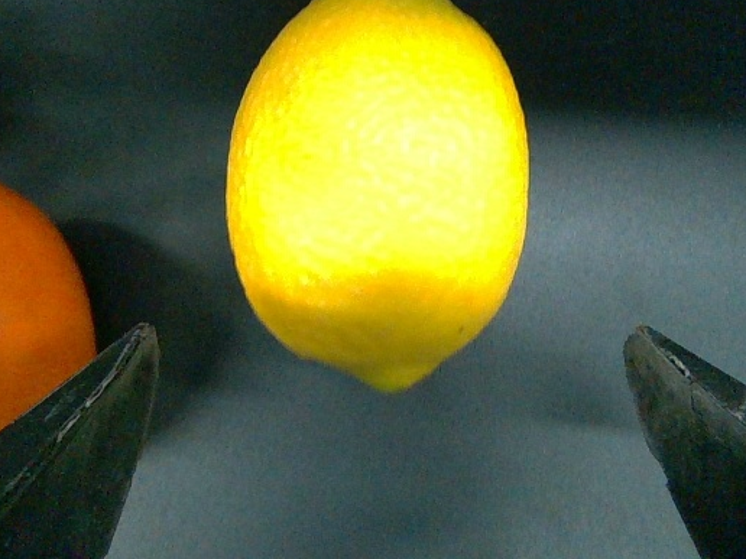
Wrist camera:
Operator here: in the gripper camera, should I jog up or down to aim at the bright yellow fruit?
up
How much further along its pointing direction must the tool tip go to reach the level of the bright yellow fruit?
1.1 cm
